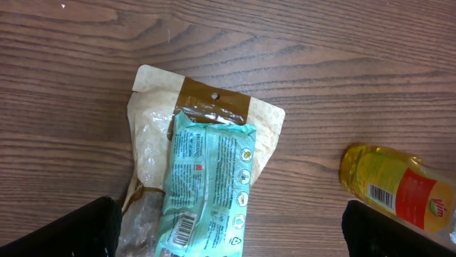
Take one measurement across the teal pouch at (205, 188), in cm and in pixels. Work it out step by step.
Physical size ≈ 7.4 cm
Edges: (164, 183), (248, 195)
Size in pixels = √((248 − 164)² + (195 − 183)²) = 85 px
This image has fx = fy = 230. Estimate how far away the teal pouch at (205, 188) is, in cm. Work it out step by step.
Depth = focal length × physical size ÷ size in pixels = 230 × 7.4 ÷ 85 = 20.0 cm
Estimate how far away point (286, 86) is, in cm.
24.8
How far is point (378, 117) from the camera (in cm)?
27.2
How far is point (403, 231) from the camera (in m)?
0.067
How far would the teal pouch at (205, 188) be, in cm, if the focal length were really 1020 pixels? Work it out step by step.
Depth = focal length × physical size ÷ size in pixels = 1020 × 7.4 ÷ 85 = 88.8 cm
